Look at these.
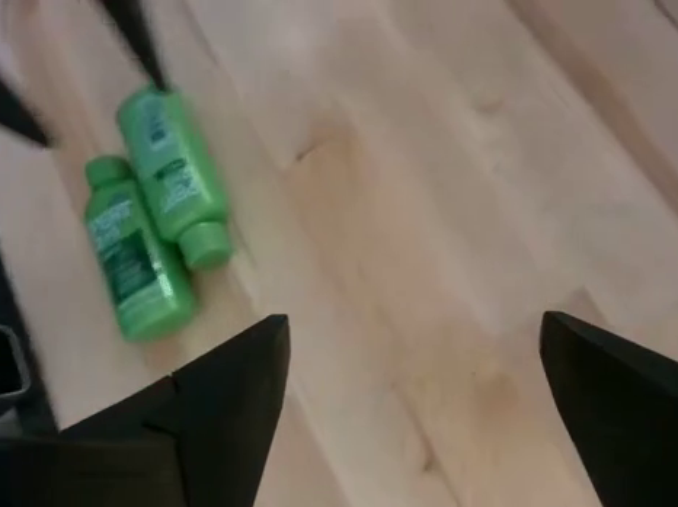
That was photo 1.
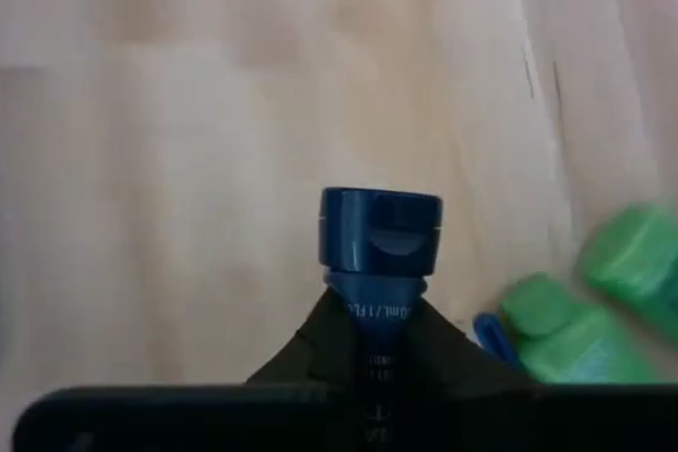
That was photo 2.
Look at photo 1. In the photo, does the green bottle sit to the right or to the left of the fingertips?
left

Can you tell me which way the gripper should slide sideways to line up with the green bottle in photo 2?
right

